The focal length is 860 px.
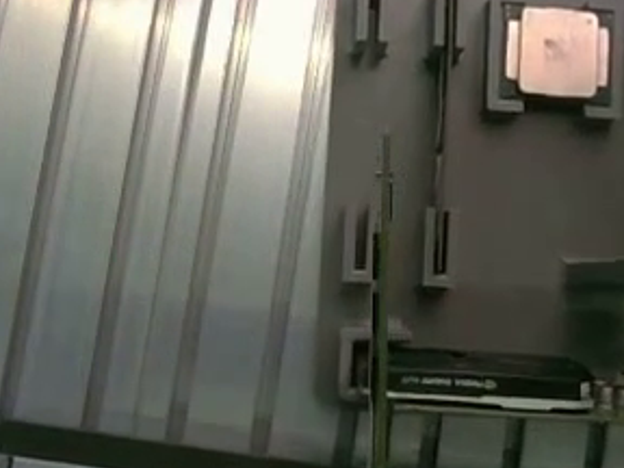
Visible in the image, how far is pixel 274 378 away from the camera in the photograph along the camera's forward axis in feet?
1.318

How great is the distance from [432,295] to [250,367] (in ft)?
0.299

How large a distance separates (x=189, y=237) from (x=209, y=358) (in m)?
0.058

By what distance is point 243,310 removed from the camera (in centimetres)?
40.4

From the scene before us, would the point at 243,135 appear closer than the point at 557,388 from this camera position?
No

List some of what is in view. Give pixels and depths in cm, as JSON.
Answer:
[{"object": "slatted table", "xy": [79, 70], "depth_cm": 41.1}]

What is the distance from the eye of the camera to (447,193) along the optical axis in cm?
40.4

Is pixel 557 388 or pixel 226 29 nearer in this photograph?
pixel 557 388

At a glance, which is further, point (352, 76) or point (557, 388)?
point (352, 76)

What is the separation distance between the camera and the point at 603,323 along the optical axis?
40.2 centimetres

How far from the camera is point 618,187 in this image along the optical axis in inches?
16.00

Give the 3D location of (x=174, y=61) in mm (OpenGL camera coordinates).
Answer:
(-66, 83, -412)

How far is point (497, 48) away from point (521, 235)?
89 millimetres

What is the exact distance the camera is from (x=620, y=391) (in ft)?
1.105

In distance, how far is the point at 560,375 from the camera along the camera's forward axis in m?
0.332

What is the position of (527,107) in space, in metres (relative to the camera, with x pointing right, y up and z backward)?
(0.104, 0.061, -0.407)

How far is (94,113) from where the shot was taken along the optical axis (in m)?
0.410

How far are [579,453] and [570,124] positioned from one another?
6.22 inches
